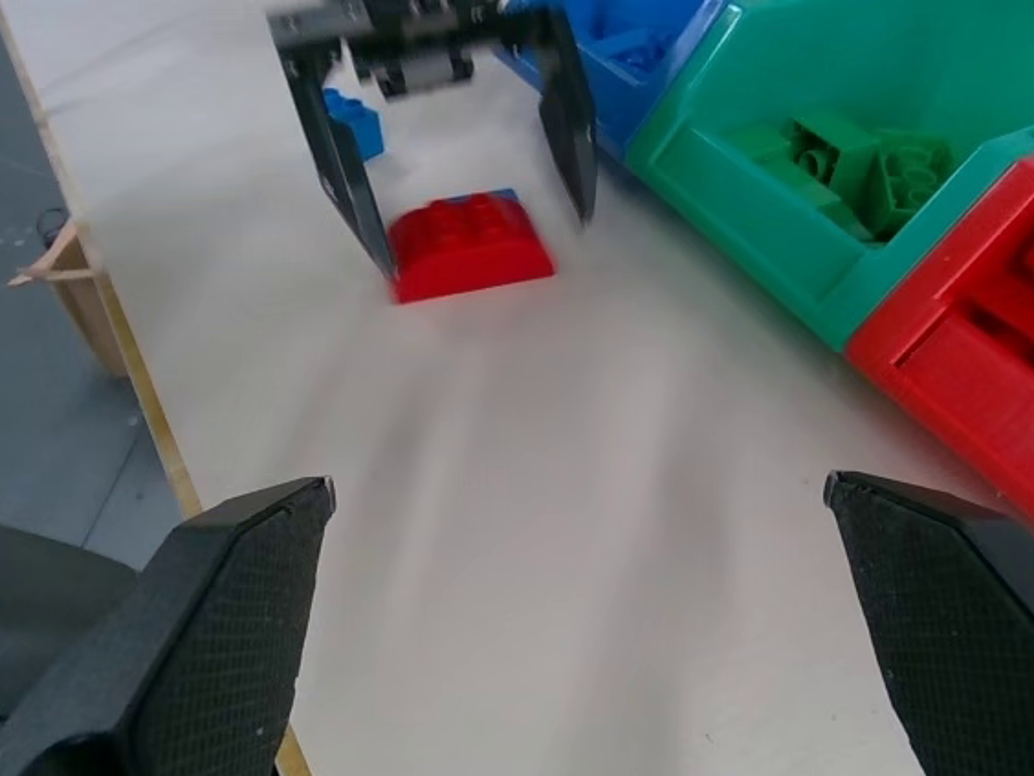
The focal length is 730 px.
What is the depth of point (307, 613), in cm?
9.2
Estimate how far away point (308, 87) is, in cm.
23.7
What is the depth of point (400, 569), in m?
0.20
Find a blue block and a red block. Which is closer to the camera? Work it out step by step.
Blue block: at (638, 44), depth ≈ 33.7 cm
Red block: at (472, 243), depth ≈ 26.3 cm
Compare the depths: 26.3 < 33.7
Closer to the camera: red block
